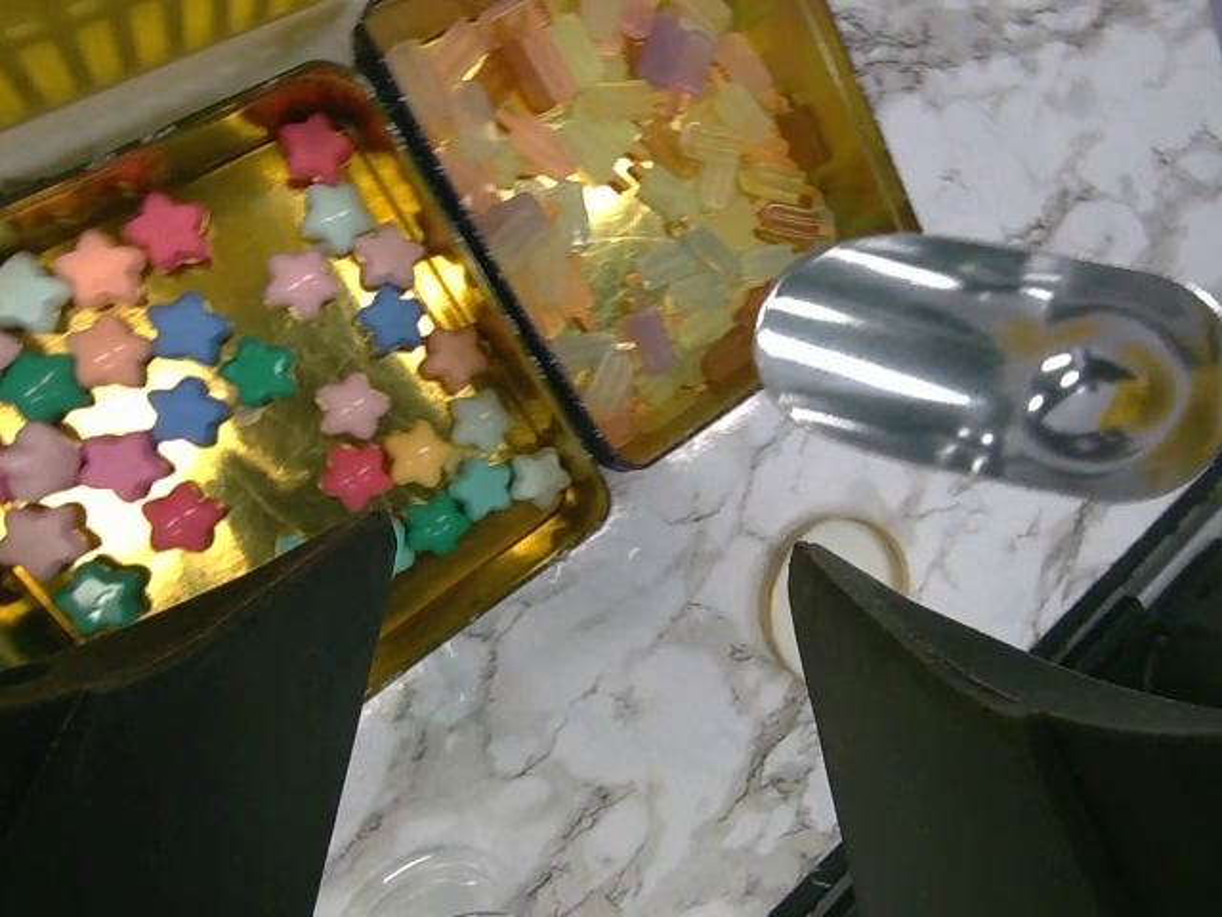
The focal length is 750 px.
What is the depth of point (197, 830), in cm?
8.3
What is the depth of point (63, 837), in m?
0.064
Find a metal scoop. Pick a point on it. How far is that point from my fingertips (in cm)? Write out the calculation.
Where the fingertips would meet: pixel (584, 562), depth ≈ 14.9 cm
Metal scoop: pixel (995, 362), depth ≈ 16.7 cm
Forward = object depth − fingertip depth = 16.7 − 14.9 = 1.8 cm
Right of the fingertips ≈ 9.2 cm
Down from the fingertips ≈ -4.2 cm
Distance = √(forward² + right² + down²) = √(1.8² + 9.2² + (-4.2)²) = 10.3 cm
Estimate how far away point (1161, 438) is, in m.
0.169
